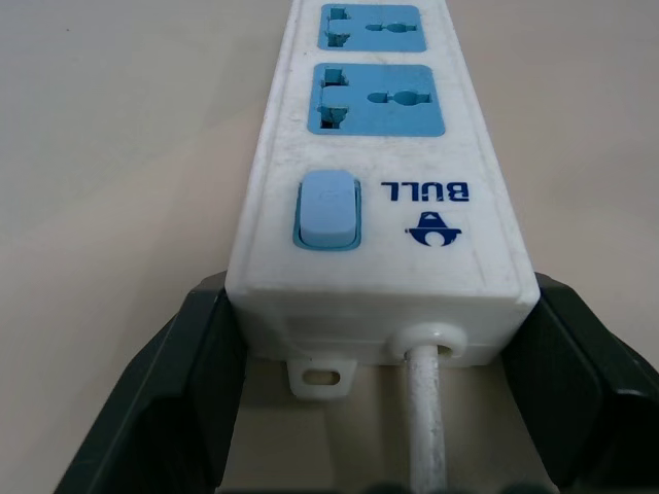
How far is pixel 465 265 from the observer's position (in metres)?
0.07

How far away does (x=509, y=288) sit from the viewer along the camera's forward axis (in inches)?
2.78

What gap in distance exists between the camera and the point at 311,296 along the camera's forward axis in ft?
0.23

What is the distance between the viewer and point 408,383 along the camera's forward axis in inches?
3.04

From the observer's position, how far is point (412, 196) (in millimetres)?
83

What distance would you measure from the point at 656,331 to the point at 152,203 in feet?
0.49

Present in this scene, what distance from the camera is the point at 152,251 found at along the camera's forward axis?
0.395 ft

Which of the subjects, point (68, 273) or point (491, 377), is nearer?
point (491, 377)

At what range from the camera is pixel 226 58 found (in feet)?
0.61

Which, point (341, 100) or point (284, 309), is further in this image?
point (341, 100)

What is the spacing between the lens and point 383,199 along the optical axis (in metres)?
0.08

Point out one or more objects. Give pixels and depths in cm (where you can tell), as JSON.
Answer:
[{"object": "cord", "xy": [427, 413]}, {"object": "blue switch", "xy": [327, 211], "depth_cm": 7.7}, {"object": "strip", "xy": [391, 154], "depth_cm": 9.0}]

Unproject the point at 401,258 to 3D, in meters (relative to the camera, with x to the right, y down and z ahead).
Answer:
(0.013, 0.002, 0.074)

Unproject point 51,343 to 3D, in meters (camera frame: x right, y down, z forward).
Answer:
(-0.071, 0.024, 0.102)

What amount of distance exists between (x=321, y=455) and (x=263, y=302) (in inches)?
1.52

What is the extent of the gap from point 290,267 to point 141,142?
4.31 inches

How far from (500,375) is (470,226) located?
0.04 meters
